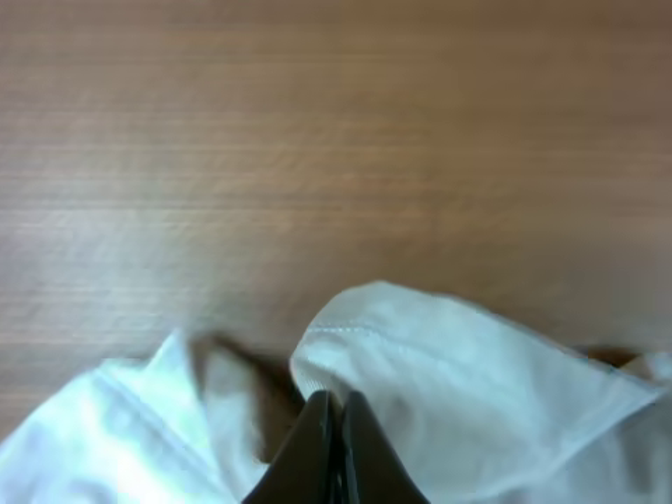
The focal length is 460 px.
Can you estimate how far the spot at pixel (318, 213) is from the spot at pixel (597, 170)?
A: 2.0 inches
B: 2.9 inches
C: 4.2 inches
C
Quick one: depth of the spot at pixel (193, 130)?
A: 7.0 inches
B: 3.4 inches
A
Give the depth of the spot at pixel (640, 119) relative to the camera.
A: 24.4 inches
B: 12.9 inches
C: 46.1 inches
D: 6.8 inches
D
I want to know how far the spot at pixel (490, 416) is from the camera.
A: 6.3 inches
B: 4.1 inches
A
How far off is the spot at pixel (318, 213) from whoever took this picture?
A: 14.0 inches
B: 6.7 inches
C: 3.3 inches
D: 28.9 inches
B
